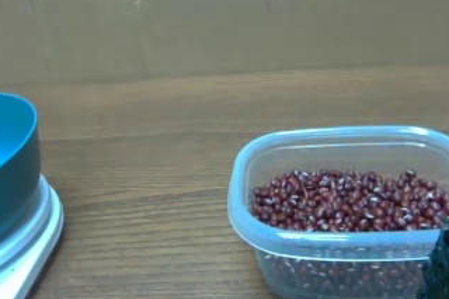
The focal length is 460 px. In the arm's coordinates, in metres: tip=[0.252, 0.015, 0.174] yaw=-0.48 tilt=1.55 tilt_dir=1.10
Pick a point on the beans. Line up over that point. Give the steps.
Beans: pixel (357, 198)
Spot straight below the gripper: below the picture
Error right in the picture ~ 0.085 m
Error up in the picture ~ 0.183 m
Picture right, in the arm's axes = (cos(yaw), sin(yaw)) = (cos(-0.48), sin(-0.48)) = (0.887, -0.462)
Picture up, in the arm's axes = (-sin(yaw), cos(yaw)) = (0.462, 0.887)
Move = error right * picture right + error up * picture up = 0.085 * (0.887, -0.462) + 0.183 * (0.462, 0.887) = (0.160, 0.123) m
Goal = tip + move = (0.252, 0.015) + (0.160, 0.123) = (0.412, 0.138) m
Length of the move = sqrt(0.160**2 + 0.123**2) = 0.202 m
Lined up to begin with (within 0.02 m)? 0.202 >= 0.02, so no
